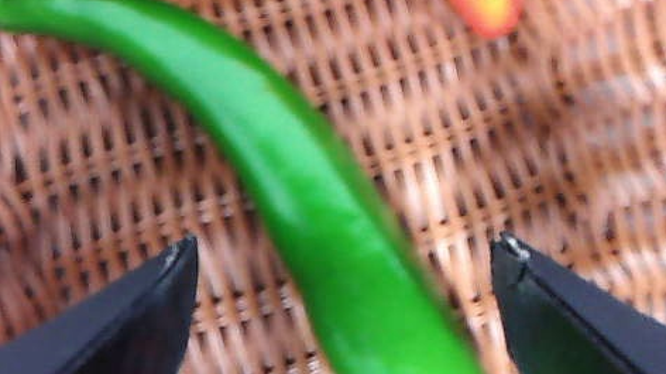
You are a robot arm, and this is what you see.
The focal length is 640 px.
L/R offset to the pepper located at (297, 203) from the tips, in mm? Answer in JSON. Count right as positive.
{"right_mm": -12}

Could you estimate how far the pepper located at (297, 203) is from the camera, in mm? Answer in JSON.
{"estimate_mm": 135}

